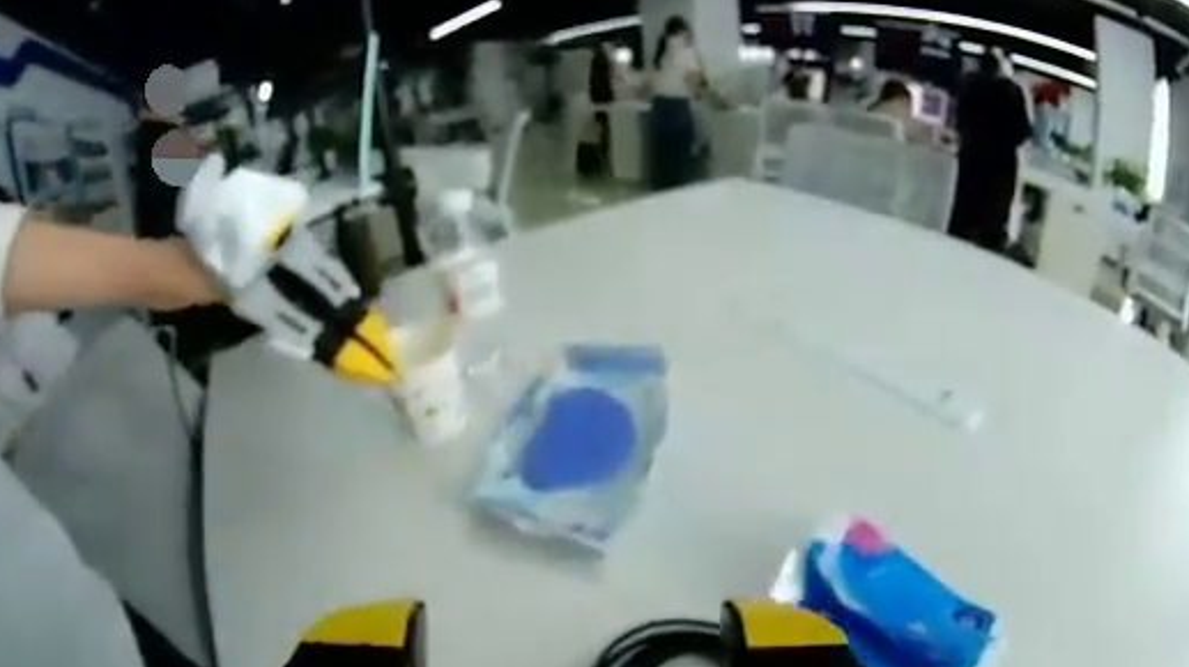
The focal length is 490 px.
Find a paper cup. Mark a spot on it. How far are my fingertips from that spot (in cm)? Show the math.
Where the fingertips would meet: pixel (603, 582), depth: about 12.8 cm
Paper cup: pixel (431, 385), depth: about 35.8 cm
Forward = object depth - fingertip depth = 35.8 - 12.8 = 23.0 cm
Right of the fingertips: about -11.0 cm
Down from the fingertips: about -5.4 cm
Straight-line distance = sqrt(forward^2 + right^2 + down^2) = sqrt(23.0^2 + (-11.0)^2 + (-5.4)^2) = 26.1 cm
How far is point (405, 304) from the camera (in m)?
0.640
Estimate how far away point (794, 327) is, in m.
0.481
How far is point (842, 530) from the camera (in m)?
0.255
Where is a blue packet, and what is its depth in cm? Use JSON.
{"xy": [569, 456], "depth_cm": 35.4}
